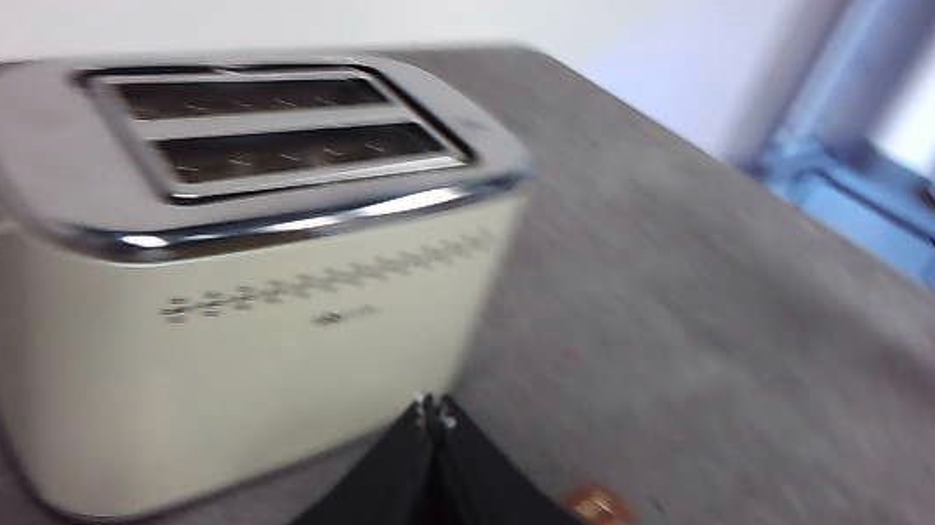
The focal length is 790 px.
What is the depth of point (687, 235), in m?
0.777
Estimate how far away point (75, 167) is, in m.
0.302
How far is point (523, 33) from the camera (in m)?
1.144
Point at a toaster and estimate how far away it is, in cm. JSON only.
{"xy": [244, 252], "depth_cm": 30.1}
